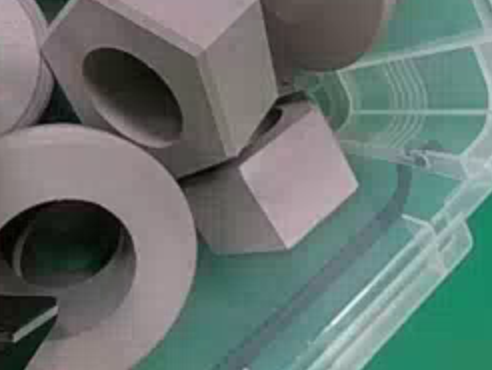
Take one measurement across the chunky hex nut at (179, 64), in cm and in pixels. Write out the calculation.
True size: about 8.9 cm
Endpoints: (69, 2), (264, 113)
Size in the image = sqrt((264 - 69)^2 + (113 - 2)^2) = 224 px
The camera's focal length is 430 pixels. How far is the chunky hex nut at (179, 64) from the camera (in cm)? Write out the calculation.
Depth = focal length * true size / size in the image = 430 * 8.9 / 224 = 17.1 cm
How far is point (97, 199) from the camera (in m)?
0.152
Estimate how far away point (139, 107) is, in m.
0.203
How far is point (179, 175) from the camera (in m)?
0.200
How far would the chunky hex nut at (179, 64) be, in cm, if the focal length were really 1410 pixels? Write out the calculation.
Depth = focal length * true size / size in the image = 1410 * 8.9 / 224 = 56.0 cm
